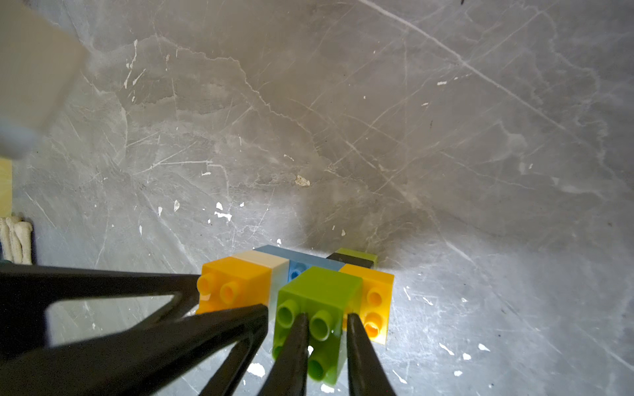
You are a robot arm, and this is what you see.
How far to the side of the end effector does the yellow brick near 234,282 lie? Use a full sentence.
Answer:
Laterally, the yellow brick near 234,282 lies away from the gripper tips by 4.2 centimetres left.
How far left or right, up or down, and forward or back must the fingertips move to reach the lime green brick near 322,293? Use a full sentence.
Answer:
The move that takes the tool tip to the lime green brick near 322,293, in its own frame, is 0.2 centimetres left, 1.4 centimetres up and 0.3 centimetres forward.
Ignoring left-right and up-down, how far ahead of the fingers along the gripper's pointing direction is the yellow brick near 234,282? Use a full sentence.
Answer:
Along the gripper's pointing direction, the yellow brick near 234,282 lies ahead of the fingertips by 1.1 centimetres.
